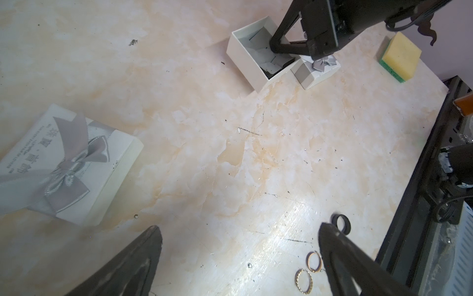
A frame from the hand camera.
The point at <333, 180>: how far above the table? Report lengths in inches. 0.0
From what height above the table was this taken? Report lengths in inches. 7.7
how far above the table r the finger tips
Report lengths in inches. 3.7
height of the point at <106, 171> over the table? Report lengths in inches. 1.5
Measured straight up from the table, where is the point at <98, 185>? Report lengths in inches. 1.5
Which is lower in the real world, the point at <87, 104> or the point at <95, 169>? point at <87, 104>
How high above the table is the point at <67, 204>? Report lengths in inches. 1.6
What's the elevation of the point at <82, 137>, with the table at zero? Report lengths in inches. 1.6
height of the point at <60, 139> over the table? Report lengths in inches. 1.5
